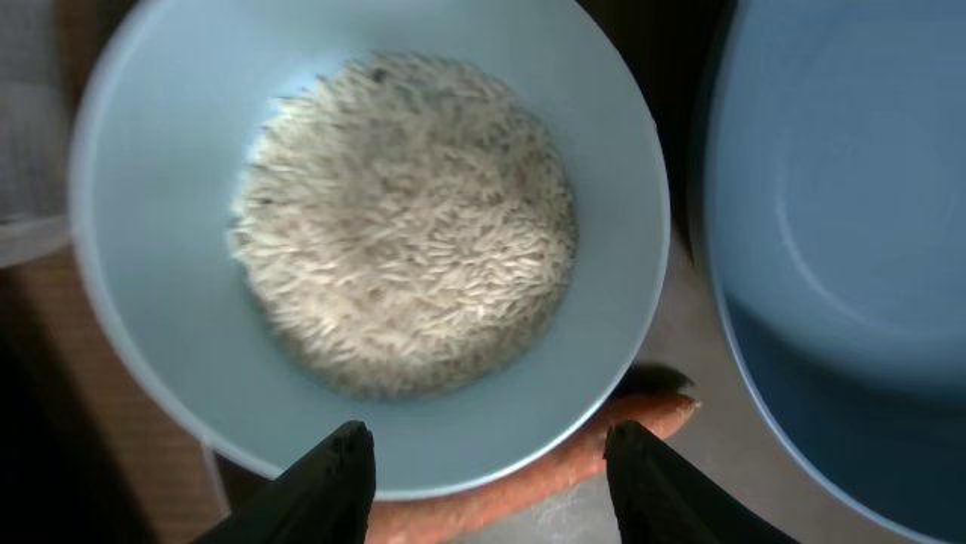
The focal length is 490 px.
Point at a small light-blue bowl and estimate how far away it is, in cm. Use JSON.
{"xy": [206, 58], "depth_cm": 10.2}
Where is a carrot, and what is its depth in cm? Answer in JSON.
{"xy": [414, 522], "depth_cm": 14.3}
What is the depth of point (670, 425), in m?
0.151
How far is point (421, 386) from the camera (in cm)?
13.8
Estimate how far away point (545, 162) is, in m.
0.133
